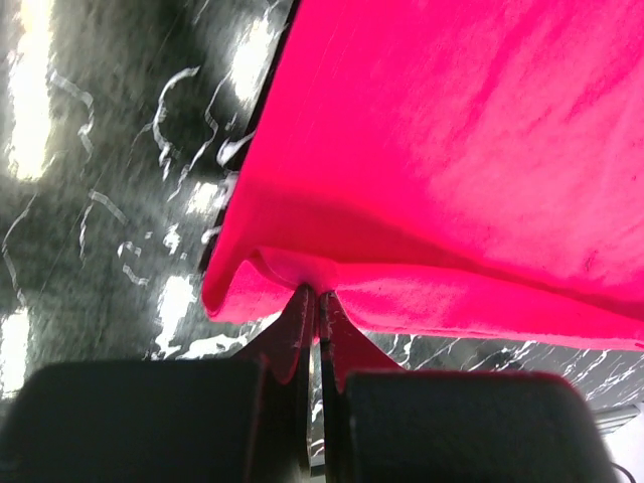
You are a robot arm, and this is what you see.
Which is farther away in this picture, the point at (437, 343) or the point at (571, 341)? the point at (571, 341)
Can you tell how far the point at (457, 138) is from the camera? about 17.7 centimeters
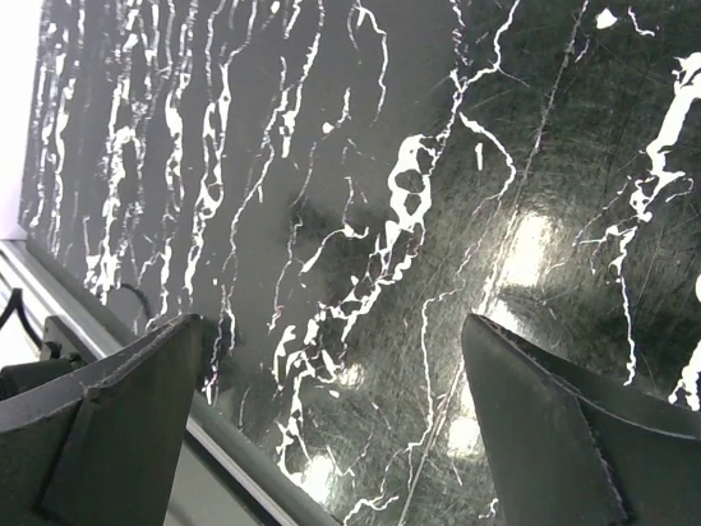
Which is farther away in this picture, the point at (605, 124) or the point at (300, 336)? the point at (300, 336)
Can you tell how far the point at (252, 120) is from the camera? about 30.8 centimeters
